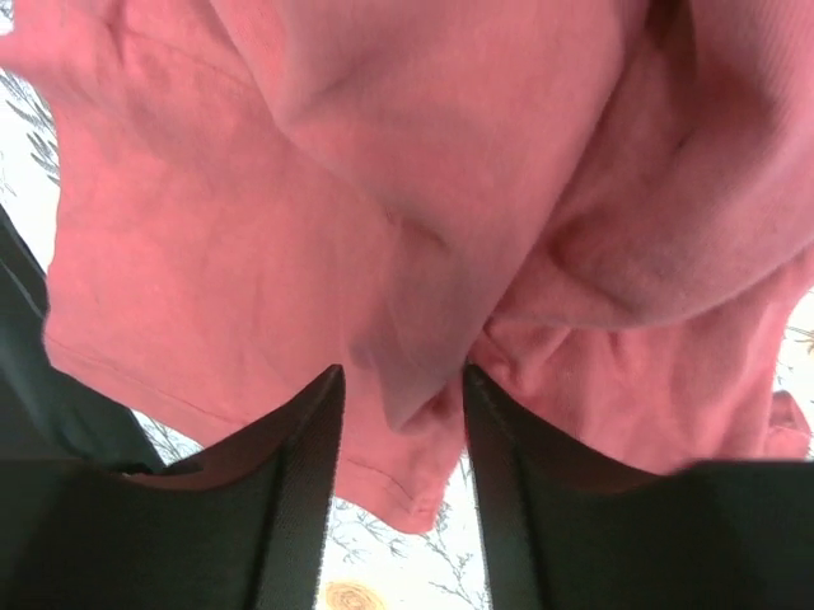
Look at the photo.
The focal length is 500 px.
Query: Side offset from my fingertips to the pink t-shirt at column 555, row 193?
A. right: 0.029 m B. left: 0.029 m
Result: A.
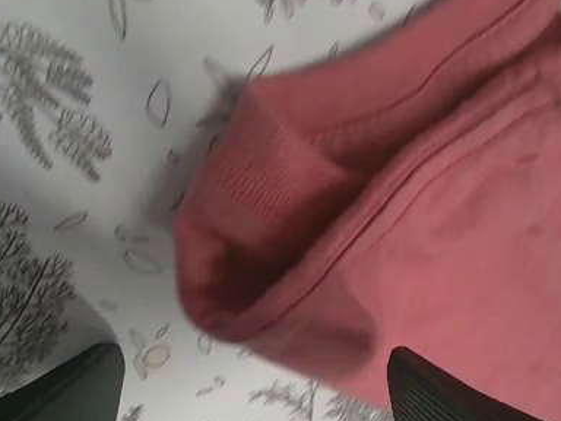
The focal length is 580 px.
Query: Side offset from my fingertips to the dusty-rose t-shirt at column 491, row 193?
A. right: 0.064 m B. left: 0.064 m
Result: A.
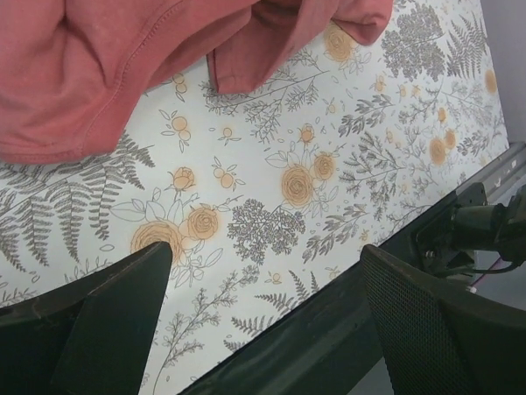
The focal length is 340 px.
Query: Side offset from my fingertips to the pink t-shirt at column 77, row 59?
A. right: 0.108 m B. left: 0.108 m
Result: B.
